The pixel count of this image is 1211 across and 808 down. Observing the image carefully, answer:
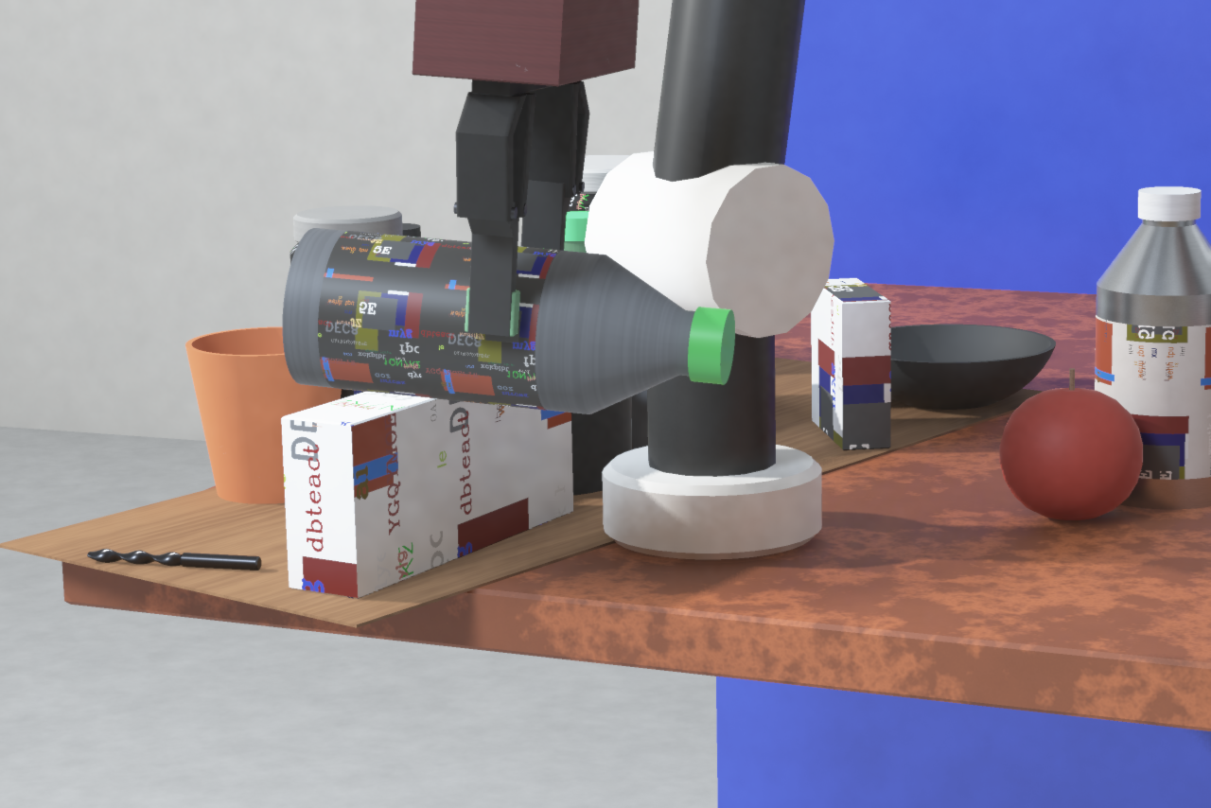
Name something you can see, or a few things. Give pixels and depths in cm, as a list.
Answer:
- box (851, 365): 150.6 cm

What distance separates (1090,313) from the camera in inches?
75.52

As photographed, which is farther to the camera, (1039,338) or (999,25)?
(999,25)

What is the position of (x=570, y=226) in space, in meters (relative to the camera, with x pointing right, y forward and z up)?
(-0.020, 1.597, 0.100)

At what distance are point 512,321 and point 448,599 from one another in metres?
0.208

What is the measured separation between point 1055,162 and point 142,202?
129.36 inches

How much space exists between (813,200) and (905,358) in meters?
0.398

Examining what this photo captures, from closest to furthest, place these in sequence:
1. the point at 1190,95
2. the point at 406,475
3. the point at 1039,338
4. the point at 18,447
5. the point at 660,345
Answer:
the point at 660,345 < the point at 406,475 < the point at 1039,338 < the point at 1190,95 < the point at 18,447

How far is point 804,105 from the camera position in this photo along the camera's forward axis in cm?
205.6

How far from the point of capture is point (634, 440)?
4.938 feet

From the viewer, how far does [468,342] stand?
1117 mm

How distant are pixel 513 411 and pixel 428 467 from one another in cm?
7.2

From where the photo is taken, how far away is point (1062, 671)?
45.50 inches

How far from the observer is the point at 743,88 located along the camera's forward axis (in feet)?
4.206

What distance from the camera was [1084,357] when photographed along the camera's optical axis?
176.7 centimetres

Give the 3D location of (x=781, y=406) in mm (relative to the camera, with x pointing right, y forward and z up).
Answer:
(101, 1633, -1)

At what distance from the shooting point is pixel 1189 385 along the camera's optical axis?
4.484ft

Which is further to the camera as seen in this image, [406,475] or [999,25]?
[999,25]
